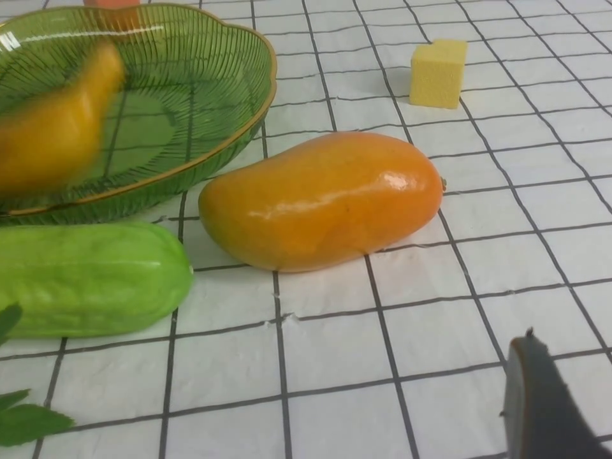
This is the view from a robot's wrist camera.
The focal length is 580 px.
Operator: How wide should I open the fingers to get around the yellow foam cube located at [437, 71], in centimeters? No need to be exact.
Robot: 4 centimeters.
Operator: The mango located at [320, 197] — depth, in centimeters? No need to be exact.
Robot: 27 centimeters.
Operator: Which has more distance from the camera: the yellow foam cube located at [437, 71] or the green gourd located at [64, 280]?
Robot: The yellow foam cube.
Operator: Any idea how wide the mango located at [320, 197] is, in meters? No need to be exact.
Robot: 0.06 meters.
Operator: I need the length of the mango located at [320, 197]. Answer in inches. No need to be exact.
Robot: 5 inches.
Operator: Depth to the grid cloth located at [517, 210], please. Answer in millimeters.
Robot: 333 millimeters.
